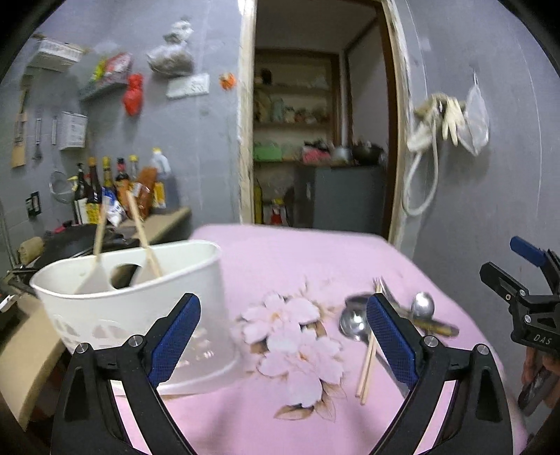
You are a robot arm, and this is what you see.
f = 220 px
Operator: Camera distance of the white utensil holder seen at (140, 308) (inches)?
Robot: ~4.4 inches
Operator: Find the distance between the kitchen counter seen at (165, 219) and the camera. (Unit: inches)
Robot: ~26.5 inches
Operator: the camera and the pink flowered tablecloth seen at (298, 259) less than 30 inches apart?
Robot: yep
